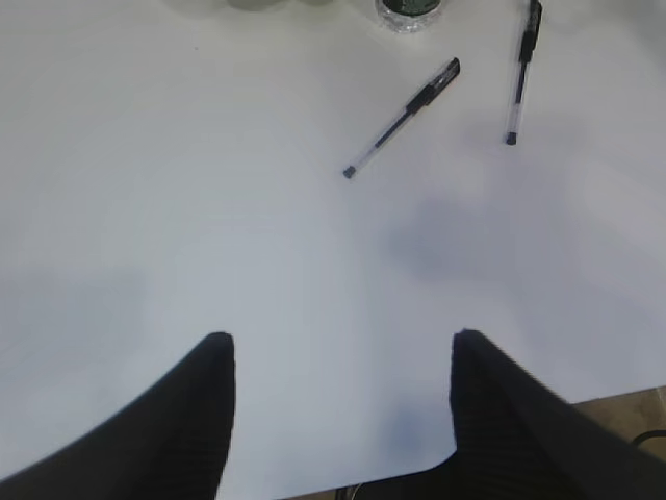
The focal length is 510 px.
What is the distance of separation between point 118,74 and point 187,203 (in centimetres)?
13.5

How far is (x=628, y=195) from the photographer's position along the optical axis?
0.440m

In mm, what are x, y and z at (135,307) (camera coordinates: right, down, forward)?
(-152, 58, 396)

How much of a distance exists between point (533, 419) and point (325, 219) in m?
0.346

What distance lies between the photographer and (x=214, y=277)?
40.5cm

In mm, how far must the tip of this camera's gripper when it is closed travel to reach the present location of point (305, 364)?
279

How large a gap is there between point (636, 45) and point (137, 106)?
456 millimetres

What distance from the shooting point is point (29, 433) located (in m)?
0.369

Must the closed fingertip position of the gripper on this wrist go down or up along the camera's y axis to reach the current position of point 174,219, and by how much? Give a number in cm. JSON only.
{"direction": "up", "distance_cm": 4.3}

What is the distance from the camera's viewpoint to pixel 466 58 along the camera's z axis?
0.469 m

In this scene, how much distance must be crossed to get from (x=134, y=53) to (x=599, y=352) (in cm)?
46.1

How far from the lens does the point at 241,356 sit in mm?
390

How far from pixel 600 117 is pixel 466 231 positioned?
0.546ft

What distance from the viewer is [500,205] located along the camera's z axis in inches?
17.01

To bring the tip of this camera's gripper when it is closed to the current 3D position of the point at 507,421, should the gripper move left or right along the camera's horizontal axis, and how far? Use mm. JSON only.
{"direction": "right", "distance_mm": 27}

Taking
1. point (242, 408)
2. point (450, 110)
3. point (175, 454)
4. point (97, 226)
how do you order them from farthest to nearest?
point (450, 110), point (97, 226), point (242, 408), point (175, 454)

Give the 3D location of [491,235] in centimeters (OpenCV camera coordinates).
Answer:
(13.1, 0.3, 42.4)

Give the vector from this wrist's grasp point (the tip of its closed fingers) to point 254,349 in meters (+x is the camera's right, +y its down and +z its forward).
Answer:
(-0.063, 0.057, 0.271)

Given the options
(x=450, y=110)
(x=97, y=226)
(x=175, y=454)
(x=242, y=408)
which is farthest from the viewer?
(x=450, y=110)

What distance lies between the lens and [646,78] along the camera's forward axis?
472mm

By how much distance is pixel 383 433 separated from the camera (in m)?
0.380

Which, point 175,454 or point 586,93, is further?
point 586,93

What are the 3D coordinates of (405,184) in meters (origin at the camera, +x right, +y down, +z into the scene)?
(0.061, -0.041, 0.433)

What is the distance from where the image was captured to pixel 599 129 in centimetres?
45.5

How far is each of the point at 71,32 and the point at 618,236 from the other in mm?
503

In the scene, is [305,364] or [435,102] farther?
[435,102]
